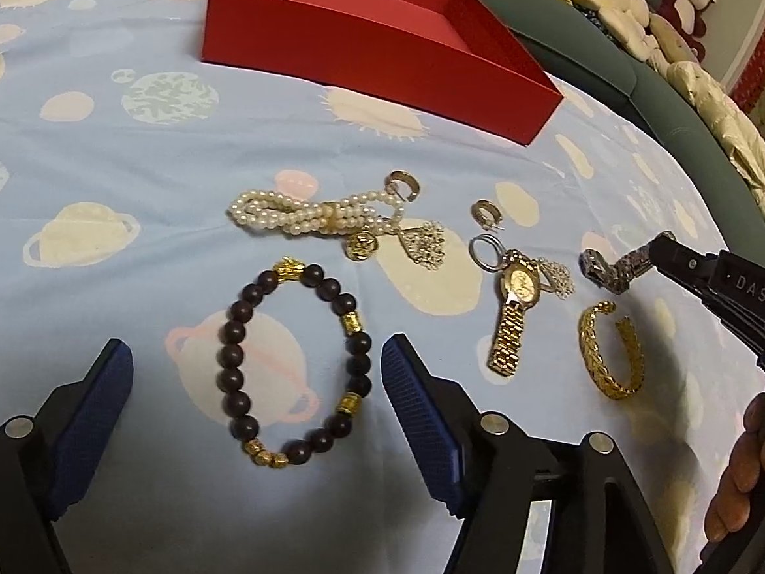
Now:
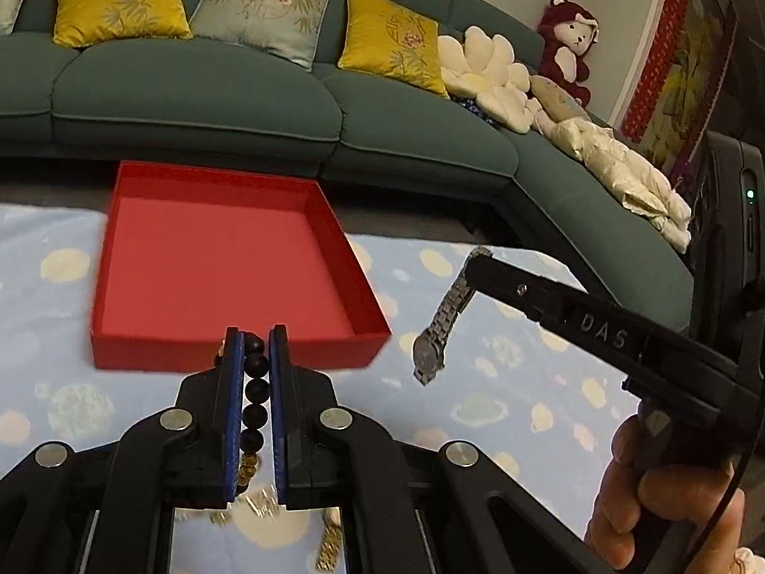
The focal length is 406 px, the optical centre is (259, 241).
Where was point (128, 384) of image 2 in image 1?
[243, 79]
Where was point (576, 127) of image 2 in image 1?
[692, 70]
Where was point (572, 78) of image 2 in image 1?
[689, 30]
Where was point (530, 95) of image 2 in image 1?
[649, 31]
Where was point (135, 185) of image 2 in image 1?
out of view
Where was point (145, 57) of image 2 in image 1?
out of view
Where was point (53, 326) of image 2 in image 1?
[154, 28]
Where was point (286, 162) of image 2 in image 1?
hidden
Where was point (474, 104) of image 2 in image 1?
[596, 16]
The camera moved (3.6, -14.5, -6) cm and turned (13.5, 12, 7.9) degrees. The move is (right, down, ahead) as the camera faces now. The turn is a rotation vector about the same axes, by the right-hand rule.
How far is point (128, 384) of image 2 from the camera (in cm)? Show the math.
In image 1: (243, 79)
Lens distortion: too large to triangulate
Depth ≈ 28.8 cm
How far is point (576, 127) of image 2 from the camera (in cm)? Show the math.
In image 1: (692, 70)
Lens distortion: too large to triangulate
Depth ≈ 118.2 cm
